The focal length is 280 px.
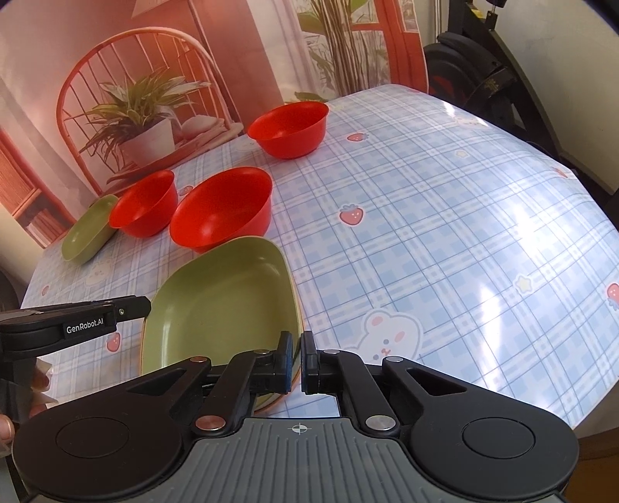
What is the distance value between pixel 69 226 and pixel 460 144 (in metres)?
0.930

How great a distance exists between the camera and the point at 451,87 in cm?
60.9

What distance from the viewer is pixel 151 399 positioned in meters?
0.062

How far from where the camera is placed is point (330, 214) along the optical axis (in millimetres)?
293

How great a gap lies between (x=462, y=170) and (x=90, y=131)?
0.732 metres

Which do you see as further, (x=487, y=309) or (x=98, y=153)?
(x=98, y=153)

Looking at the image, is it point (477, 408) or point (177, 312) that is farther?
point (177, 312)

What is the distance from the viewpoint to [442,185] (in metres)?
0.274

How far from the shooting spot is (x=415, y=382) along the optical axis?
0.071m

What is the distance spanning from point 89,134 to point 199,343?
2.055 ft

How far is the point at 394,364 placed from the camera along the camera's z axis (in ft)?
0.277

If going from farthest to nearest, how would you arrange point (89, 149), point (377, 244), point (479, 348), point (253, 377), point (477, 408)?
point (89, 149), point (377, 244), point (479, 348), point (253, 377), point (477, 408)

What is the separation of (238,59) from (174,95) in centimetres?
16.1

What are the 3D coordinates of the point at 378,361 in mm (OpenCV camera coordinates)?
(59, 65, 194)

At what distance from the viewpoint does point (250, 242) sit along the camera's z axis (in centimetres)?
20.5

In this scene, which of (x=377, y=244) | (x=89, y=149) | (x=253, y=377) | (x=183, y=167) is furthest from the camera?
(x=89, y=149)

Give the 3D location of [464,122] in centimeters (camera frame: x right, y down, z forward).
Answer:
(25.2, -22.2, 33.8)

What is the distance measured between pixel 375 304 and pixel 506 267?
0.407 ft

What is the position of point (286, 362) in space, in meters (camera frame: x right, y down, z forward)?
(-0.003, 0.032, 0.097)

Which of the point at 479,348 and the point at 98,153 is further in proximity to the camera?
the point at 98,153

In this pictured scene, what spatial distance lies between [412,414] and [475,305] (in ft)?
0.562

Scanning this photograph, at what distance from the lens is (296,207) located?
314mm

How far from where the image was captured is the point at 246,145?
0.452 m
